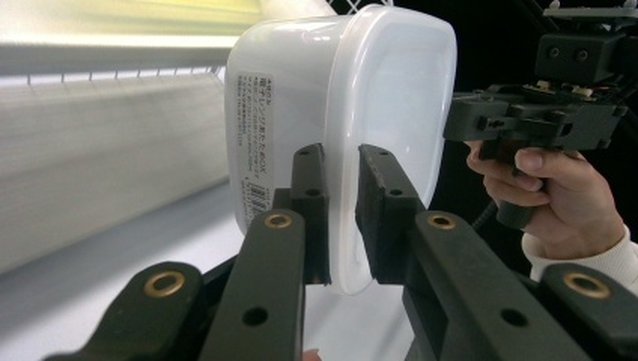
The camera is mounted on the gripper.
**How far from the camera would you say pixel (x=592, y=339) is? In centimetres, please.**
5.1 centimeters.

**Tell me the distance between pixel (x=262, y=149) and pixel (x=106, y=130). In centimetres, please.**
23.9 centimeters.

**Does the camera see pixel (x=221, y=107) from a shorter distance than pixel (x=94, y=98)? Yes or no?**
No.

**How far from the camera would you say pixel (x=262, y=149) is? In centimetres, please.**
16.3 centimeters.

